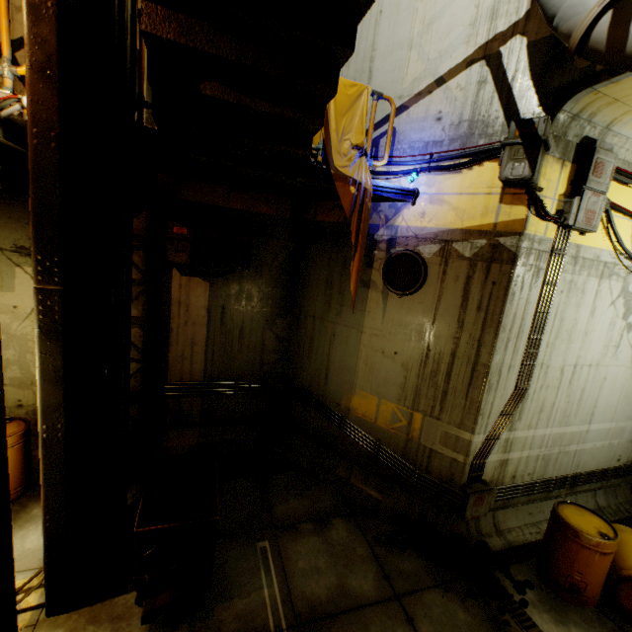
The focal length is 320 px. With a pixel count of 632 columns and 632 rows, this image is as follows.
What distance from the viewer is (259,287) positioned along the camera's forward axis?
7.06 meters

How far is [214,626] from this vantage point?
392 cm

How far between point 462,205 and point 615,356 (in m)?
4.40

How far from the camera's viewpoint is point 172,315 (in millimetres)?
6605

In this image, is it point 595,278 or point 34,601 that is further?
point 595,278

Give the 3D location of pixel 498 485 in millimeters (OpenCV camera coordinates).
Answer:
(3349, 3113, 5809)

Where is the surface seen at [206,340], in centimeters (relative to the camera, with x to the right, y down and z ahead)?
(-240, 53, 695)

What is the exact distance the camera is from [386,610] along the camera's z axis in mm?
4359

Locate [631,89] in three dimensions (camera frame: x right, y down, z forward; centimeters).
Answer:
(391, -281, 392)

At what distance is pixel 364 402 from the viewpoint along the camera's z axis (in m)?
6.47

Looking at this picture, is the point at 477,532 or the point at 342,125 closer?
the point at 342,125

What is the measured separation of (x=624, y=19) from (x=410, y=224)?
3.16m

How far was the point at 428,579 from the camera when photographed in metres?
4.88

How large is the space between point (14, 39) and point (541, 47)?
7.93 meters

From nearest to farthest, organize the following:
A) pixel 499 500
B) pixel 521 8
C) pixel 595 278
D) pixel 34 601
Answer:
pixel 34 601 → pixel 521 8 → pixel 595 278 → pixel 499 500

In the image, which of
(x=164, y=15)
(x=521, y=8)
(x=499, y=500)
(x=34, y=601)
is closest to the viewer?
(x=164, y=15)

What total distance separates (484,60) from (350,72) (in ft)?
8.00

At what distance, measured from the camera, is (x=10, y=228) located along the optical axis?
5.45 metres

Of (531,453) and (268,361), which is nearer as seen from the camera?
(531,453)

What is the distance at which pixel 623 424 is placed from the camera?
6.74m

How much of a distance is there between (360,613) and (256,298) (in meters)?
5.59

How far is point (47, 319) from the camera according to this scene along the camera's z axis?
3141 mm

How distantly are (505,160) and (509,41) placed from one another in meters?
1.81
